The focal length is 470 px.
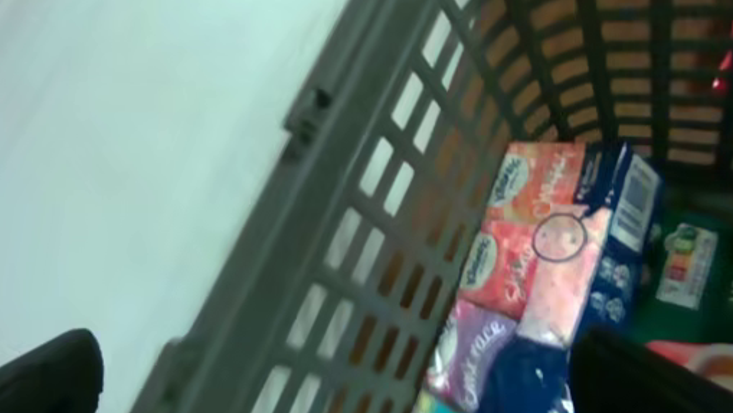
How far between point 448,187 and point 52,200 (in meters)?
0.204

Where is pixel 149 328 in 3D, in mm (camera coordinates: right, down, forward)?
(-130, 73, 276)

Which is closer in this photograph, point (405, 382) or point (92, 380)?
point (92, 380)

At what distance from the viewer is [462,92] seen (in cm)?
25.5

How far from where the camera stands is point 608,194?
24.3 cm

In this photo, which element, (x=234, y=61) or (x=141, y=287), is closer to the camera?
(x=141, y=287)

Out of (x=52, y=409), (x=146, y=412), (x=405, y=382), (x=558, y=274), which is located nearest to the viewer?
(x=52, y=409)

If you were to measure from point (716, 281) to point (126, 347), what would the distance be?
1.057 feet

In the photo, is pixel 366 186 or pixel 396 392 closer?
pixel 366 186

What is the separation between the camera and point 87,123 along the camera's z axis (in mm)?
229

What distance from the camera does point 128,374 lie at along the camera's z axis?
0.270 m

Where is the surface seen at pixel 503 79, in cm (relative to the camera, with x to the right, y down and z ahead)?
(8.1, -7.5, 27.8)

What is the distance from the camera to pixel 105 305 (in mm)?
252

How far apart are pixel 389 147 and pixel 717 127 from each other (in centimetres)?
21.3

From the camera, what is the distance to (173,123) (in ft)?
0.876

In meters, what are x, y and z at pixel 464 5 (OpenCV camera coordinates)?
(0.050, -0.103, 0.237)

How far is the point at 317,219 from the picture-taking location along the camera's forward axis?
0.637ft

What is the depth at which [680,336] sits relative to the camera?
0.247 meters

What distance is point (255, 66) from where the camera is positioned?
0.307m

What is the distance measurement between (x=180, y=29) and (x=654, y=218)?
0.937ft

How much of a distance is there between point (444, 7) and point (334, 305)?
0.153 m

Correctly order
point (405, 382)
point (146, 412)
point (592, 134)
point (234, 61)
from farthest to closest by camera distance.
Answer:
point (592, 134), point (234, 61), point (405, 382), point (146, 412)

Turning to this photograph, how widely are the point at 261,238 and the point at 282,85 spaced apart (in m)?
0.177
